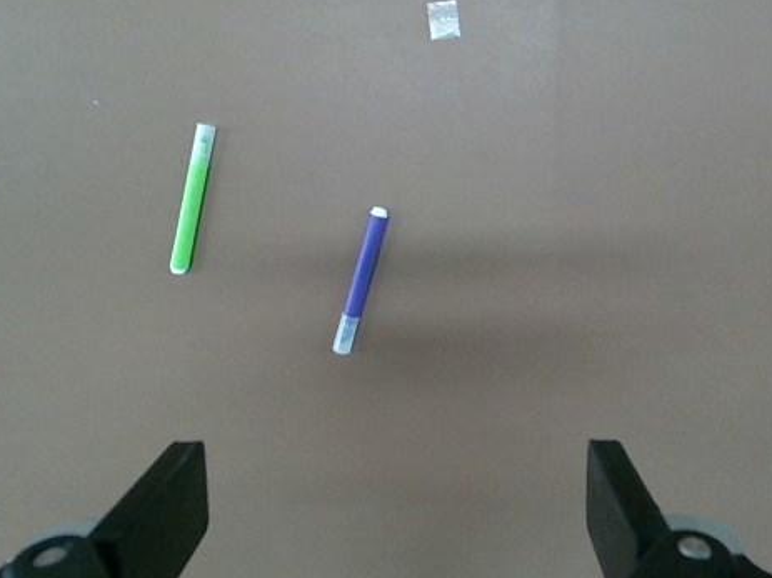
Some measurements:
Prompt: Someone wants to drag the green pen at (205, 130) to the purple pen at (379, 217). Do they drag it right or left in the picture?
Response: Right.

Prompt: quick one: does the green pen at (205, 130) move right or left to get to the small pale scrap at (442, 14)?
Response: Right.

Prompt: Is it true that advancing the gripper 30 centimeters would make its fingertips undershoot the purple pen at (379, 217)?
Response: Yep.

